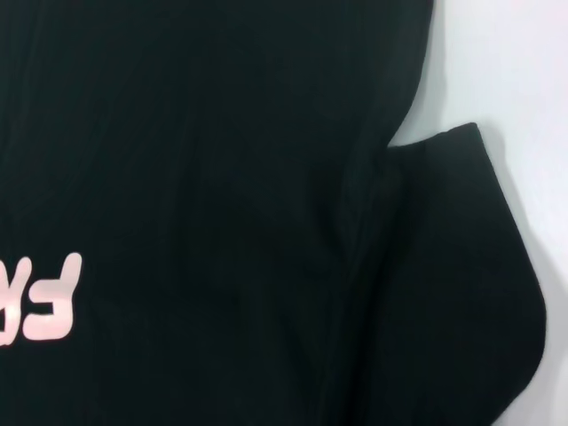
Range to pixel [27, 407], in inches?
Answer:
10.9 in
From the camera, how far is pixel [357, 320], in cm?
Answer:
21.8 cm
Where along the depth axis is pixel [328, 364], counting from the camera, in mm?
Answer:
218 mm
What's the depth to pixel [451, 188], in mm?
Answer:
220 mm
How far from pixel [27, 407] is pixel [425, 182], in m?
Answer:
0.226 m
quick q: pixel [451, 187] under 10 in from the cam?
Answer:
Yep
